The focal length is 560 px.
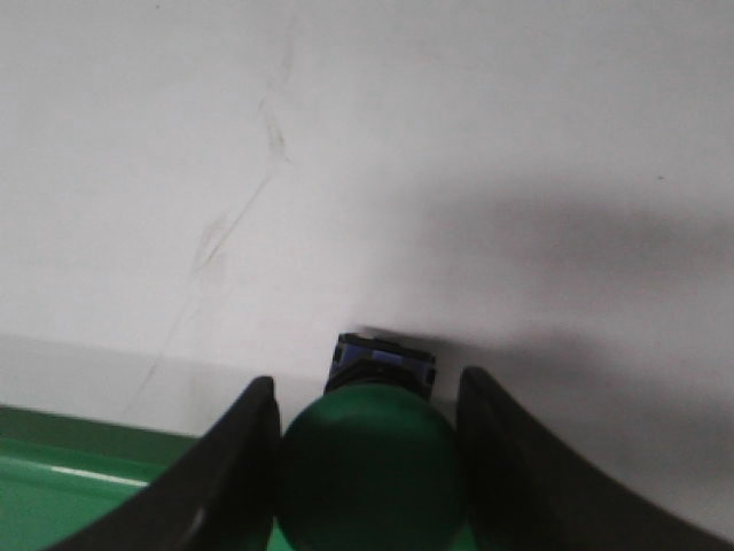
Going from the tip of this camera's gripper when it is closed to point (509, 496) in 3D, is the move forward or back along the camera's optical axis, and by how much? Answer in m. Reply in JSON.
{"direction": "back", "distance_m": 0.035}

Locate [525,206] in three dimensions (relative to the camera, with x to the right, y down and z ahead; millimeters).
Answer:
(53, -18, 184)

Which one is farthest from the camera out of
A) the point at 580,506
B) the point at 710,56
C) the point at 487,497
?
the point at 710,56

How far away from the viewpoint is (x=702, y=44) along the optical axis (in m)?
0.18

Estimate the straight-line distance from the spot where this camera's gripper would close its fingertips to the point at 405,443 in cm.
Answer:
1.1

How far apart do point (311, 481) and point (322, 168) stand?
0.11 m

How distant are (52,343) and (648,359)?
19.8 cm

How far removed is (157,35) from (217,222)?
0.07 metres

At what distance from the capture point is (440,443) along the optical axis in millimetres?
108

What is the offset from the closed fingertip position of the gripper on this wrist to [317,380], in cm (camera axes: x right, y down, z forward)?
(-1.8, 0.8, 7.3)

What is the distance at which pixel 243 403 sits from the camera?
10.0 cm

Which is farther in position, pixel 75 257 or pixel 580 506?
pixel 75 257

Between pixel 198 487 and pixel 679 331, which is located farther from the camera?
pixel 679 331

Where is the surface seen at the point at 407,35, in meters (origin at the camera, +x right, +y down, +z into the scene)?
(0.015, -0.075, 0.188)

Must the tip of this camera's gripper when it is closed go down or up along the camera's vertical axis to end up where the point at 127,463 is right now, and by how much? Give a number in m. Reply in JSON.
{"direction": "down", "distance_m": 0.026}

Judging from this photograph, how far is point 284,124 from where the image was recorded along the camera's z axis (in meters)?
0.19

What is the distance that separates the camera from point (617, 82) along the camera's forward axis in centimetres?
18.2

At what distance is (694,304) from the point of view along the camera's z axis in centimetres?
18.0

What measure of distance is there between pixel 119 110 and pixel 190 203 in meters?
0.04

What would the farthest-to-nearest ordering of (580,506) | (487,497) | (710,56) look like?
(710,56) → (487,497) → (580,506)

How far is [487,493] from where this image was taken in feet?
0.31

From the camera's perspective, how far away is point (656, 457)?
18.1cm

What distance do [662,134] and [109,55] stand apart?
0.19 meters

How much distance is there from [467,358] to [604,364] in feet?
0.14

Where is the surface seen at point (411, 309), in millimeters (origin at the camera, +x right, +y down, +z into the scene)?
(16, 16, 187)

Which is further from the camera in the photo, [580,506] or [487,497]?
[487,497]

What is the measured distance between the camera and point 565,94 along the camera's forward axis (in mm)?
183
